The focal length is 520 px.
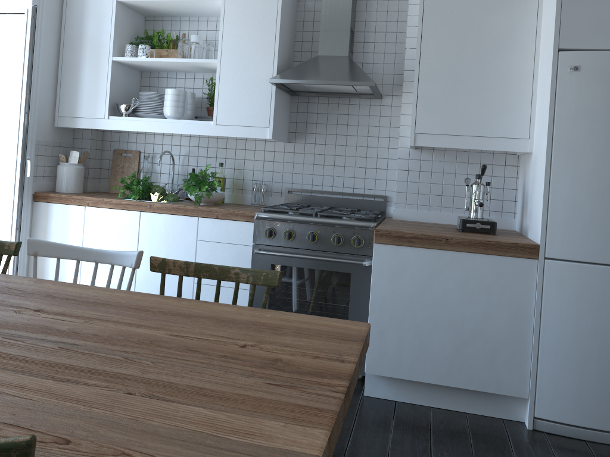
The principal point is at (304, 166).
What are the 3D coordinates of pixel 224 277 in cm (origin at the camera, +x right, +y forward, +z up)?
(-27, 176, -37)

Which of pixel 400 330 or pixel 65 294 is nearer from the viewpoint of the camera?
pixel 65 294

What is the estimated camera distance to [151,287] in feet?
10.9

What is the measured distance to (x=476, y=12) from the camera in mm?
2884

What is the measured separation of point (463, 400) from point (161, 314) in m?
1.81

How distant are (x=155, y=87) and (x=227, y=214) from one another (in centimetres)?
129

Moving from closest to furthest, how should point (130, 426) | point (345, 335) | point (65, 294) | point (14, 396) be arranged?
point (130, 426)
point (14, 396)
point (345, 335)
point (65, 294)

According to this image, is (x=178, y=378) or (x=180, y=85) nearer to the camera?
(x=178, y=378)

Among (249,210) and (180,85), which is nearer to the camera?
(249,210)

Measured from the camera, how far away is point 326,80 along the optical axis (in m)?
3.06

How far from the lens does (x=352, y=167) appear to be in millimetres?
3547

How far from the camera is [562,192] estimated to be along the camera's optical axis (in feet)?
8.09

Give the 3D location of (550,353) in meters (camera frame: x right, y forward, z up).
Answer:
(1.15, 2.46, -0.88)

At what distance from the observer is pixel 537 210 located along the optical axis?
2594 mm

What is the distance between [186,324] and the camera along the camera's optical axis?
4.68 ft

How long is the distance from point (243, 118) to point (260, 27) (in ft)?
1.92

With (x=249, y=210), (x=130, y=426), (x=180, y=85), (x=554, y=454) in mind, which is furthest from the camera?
(x=180, y=85)

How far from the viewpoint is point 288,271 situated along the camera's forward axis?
2.96 meters

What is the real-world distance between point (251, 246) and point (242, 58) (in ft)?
3.90

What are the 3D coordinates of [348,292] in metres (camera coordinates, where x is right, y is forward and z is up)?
(0.24, 2.88, -0.70)

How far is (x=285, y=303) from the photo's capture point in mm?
2960

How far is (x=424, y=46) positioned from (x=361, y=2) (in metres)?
0.81

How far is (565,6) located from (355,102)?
4.68ft
